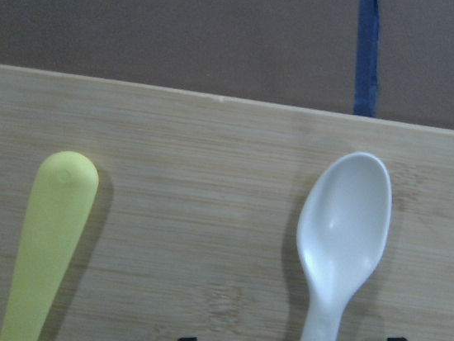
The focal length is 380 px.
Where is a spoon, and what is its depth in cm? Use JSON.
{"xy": [345, 215], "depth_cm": 14.7}
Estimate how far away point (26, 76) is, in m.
0.151
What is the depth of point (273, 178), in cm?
15.4
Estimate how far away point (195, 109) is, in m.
0.153
